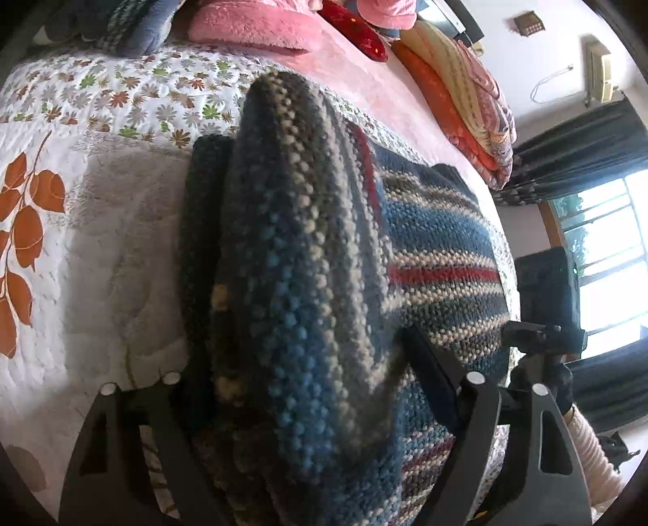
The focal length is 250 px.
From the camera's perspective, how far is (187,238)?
10.2cm

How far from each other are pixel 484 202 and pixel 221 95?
31.97 inches

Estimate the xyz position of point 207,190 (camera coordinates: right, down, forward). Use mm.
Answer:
(-57, -36, 106)

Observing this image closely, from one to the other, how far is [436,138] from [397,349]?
1.970ft

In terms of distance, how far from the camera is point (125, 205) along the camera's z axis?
91mm

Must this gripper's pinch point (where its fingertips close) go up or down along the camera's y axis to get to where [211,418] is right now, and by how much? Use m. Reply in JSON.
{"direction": "down", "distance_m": 0.020}

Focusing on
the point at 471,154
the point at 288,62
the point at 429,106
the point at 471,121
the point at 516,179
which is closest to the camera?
the point at 288,62

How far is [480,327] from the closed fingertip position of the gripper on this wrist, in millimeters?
99

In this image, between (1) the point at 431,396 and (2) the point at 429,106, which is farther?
(2) the point at 429,106

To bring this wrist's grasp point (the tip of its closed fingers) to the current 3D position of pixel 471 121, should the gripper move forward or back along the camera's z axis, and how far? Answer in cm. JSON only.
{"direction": "forward", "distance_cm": 42.0}

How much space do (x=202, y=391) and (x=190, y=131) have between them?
0.465 feet

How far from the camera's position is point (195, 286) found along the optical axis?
101 mm

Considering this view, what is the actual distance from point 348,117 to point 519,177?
9.016 ft

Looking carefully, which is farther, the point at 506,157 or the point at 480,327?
the point at 506,157

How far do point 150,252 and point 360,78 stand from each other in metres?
0.42

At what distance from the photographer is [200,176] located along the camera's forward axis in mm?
106

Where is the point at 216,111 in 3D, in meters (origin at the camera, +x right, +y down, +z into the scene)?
(-0.075, -0.106, 0.134)

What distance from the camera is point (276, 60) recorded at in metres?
0.20

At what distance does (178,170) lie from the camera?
11.4 centimetres

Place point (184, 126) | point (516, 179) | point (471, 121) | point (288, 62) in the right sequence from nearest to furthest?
point (184, 126), point (288, 62), point (471, 121), point (516, 179)

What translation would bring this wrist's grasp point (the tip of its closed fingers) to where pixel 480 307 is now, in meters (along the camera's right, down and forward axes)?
(0.101, -0.008, 0.007)

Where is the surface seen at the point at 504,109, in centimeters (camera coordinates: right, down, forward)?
(57.4, -50.3, 52.0)

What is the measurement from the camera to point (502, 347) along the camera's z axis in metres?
0.14

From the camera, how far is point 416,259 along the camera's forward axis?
4.93 inches

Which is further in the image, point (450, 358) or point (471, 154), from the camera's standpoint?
point (471, 154)

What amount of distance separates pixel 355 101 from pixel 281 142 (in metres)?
0.29

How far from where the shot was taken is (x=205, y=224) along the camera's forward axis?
0.341 feet
